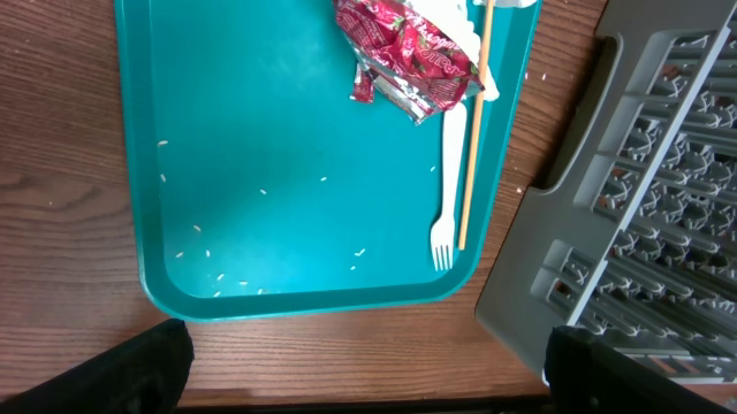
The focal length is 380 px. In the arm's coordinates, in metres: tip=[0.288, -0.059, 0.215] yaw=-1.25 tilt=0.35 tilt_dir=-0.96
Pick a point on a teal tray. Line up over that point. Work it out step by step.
Teal tray: at (238, 64)
Going straight down, the gripper lands at: (275, 156)
Error right in the picture ~ -0.020 m
Error up in the picture ~ 0.067 m
Picture right, in the arm's axes = (cos(yaw), sin(yaw)) = (cos(-1.25), sin(-1.25)) = (0.315, -0.949)
Picture up, in the arm's axes = (-sin(yaw), cos(yaw)) = (0.949, 0.315)
Move = error right * picture right + error up * picture up = -0.020 * (0.315, -0.949) + 0.067 * (0.949, 0.315) = (0.057, 0.040) m
New position = tip + move = (0.288, -0.059) + (0.057, 0.040) = (0.345, -0.019) m
Distance to move = sqrt(0.057**2 + 0.040**2) = 0.070 m
Lined up to begin with (within 0.02 m)? 0.070 >= 0.02, so no
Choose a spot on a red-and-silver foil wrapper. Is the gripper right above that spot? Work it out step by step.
Red-and-silver foil wrapper: at (416, 64)
Going straight down, the gripper lands at: (275, 156)
Error right in the picture ~ 0.093 m
Error up in the picture ~ 0.067 m
Picture right, in the arm's axes = (cos(yaw), sin(yaw)) = (cos(-1.25), sin(-1.25)) = (0.315, -0.949)
Picture up, in the arm's axes = (-sin(yaw), cos(yaw)) = (0.949, 0.315)
Move = error right * picture right + error up * picture up = 0.093 * (0.315, -0.949) + 0.067 * (0.949, 0.315) = (0.093, -0.067) m
New position = tip + move = (0.288, -0.059) + (0.093, -0.067) = (0.381, -0.126) m
Distance to move = sqrt(0.093**2 + (-0.067)**2) = 0.115 m
Lined up (within 0.02 m)? 0.115 >= 0.02, so no
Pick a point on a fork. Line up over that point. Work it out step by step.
Fork: at (454, 121)
Going straight down, the gripper lands at: (275, 156)
Error right in the picture ~ 0.153 m
Error up in the picture ~ 0.022 m
Picture right, in the arm's axes = (cos(yaw), sin(yaw)) = (cos(-1.25), sin(-1.25)) = (0.315, -0.949)
Picture up, in the arm's axes = (-sin(yaw), cos(yaw)) = (0.949, 0.315)
Move = error right * picture right + error up * picture up = 0.153 * (0.315, -0.949) + 0.022 * (0.949, 0.315) = (0.069, -0.138) m
New position = tip + move = (0.288, -0.059) + (0.069, -0.138) = (0.357, -0.197) m
Distance to move = sqrt(0.069**2 + (-0.138)**2) = 0.154 m
Lined up to begin with (within 0.02 m)? 0.154 >= 0.02, so no
